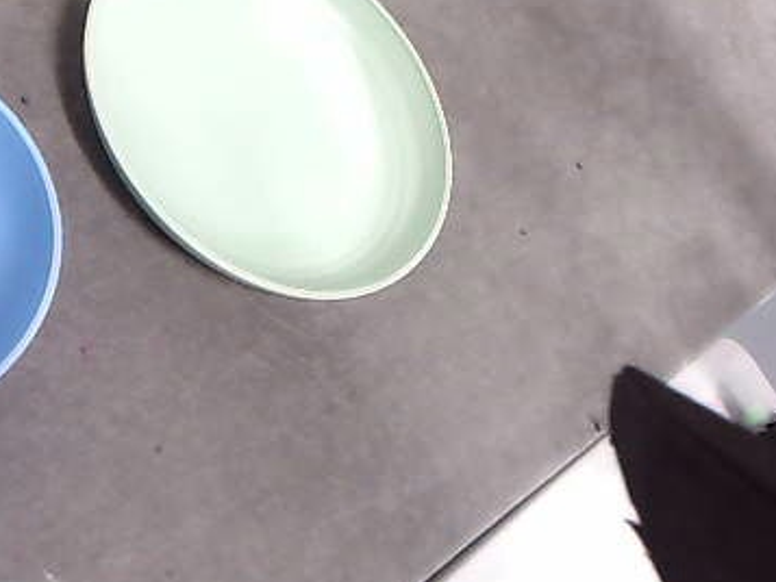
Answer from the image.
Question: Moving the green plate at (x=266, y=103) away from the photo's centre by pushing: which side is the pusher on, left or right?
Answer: Right.

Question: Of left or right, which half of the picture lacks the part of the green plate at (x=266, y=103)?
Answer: Right.

